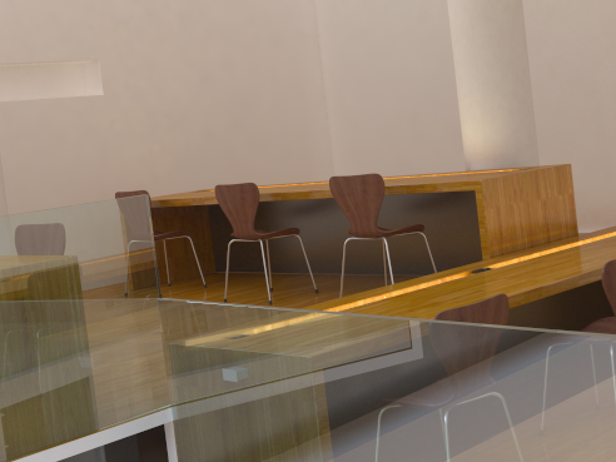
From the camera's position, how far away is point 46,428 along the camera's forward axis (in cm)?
368

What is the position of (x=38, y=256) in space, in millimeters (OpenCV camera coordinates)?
(-881, 80, 3666)

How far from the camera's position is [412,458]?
3.05 metres

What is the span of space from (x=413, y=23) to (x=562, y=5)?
1.41 metres

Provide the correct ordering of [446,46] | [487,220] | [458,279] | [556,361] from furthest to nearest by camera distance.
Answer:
[446,46], [487,220], [458,279], [556,361]

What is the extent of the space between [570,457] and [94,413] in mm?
1805

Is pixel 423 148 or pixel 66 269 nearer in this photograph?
pixel 66 269

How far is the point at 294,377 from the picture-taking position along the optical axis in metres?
3.42

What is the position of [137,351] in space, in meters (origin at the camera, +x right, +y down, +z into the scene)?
(-0.60, 0.42, 3.95)

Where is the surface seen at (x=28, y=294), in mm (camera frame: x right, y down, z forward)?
(-904, 205, 3636)

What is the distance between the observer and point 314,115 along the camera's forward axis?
956 cm

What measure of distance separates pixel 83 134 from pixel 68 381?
452cm

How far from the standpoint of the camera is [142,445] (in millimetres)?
4995

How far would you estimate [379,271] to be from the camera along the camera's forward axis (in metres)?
6.92

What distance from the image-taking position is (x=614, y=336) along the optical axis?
246 cm

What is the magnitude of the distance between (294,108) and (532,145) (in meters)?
3.45

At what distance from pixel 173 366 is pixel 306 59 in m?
5.86

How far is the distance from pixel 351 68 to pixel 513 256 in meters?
4.39

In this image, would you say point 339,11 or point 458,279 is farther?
point 339,11

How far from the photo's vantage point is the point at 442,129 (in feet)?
28.6

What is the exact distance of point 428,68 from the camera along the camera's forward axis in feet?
28.7

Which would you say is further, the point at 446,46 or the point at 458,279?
the point at 446,46

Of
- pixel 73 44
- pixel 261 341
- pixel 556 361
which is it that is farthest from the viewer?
pixel 73 44
